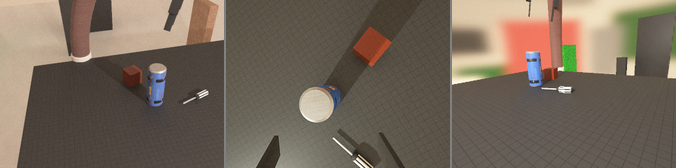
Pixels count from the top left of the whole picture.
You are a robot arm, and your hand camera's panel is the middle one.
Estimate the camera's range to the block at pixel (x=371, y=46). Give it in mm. Measured from the camera, the block at pixel (x=371, y=46) is 315 millimetres away.
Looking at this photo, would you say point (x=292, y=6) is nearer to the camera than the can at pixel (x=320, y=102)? No
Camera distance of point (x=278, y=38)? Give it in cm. Point (x=278, y=38) sits 38.8 centimetres from the camera.
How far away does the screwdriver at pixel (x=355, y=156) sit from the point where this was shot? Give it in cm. The screwdriver at pixel (x=355, y=156) is at a depth of 35.5 centimetres.
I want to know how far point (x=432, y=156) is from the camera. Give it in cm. In this image, the depth of point (x=432, y=156) is roughly 35.4 centimetres.
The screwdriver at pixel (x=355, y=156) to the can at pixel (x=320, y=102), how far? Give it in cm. The actual distance between the screwdriver at pixel (x=355, y=156) and the can at pixel (x=320, y=102) is close to 18.1 centimetres.
